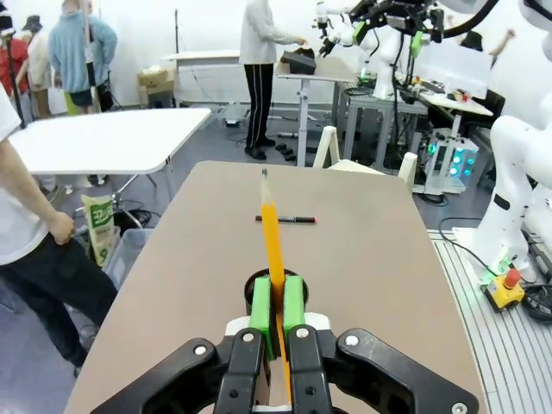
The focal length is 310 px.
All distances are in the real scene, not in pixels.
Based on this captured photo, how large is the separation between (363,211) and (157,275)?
47.2 centimetres

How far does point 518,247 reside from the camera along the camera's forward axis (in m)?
0.683

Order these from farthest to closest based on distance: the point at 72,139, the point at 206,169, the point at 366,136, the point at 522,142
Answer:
the point at 366,136 → the point at 72,139 → the point at 206,169 → the point at 522,142

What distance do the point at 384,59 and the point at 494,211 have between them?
1.877m

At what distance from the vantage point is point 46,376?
3.669ft

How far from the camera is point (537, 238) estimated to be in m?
0.839

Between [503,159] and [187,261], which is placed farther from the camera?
[503,159]

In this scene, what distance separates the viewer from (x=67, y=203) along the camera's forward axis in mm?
2412

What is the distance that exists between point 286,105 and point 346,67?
5.305ft

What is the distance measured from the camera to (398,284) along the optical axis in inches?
21.04

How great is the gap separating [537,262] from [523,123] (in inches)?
17.97

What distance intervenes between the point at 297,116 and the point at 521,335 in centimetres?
376.8

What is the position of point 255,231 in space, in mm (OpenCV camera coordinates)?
(-46, 36, 645)

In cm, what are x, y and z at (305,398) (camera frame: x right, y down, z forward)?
(0.8, 5.2, 7.7)

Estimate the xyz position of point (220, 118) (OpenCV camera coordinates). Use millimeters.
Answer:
(-755, -1248, 3909)

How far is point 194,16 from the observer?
3498 mm

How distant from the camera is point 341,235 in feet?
2.123

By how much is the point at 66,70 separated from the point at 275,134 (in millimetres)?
2333

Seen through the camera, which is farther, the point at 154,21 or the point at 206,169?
the point at 154,21

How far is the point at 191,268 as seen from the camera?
0.553 m

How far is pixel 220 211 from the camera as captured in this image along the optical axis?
69.6 centimetres

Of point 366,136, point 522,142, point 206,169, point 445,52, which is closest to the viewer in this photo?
point 522,142

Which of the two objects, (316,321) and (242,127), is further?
(242,127)
